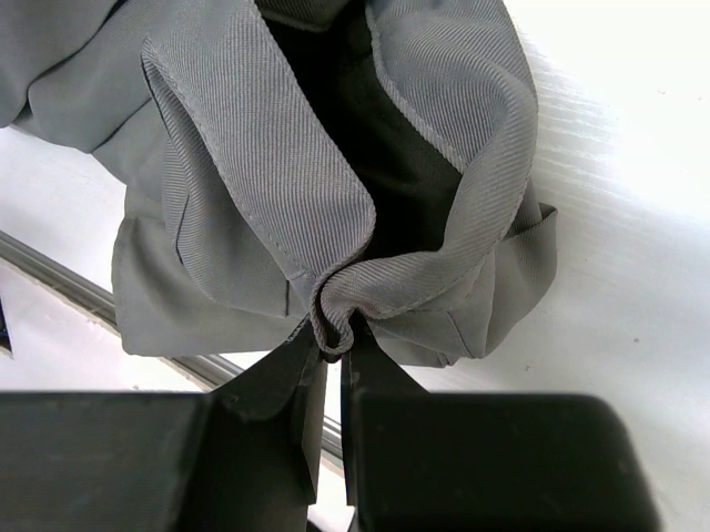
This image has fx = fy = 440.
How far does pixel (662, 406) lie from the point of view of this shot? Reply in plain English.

I'd estimate 0.196 m.

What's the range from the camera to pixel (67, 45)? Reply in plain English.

I'd estimate 0.250 m.

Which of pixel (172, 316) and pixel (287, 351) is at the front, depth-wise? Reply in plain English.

Pixel (287, 351) is closer to the camera.

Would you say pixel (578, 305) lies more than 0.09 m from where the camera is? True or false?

True.

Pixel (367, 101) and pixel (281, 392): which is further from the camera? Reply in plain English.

Looks like pixel (367, 101).

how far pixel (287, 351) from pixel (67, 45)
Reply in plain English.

About 0.260 m.

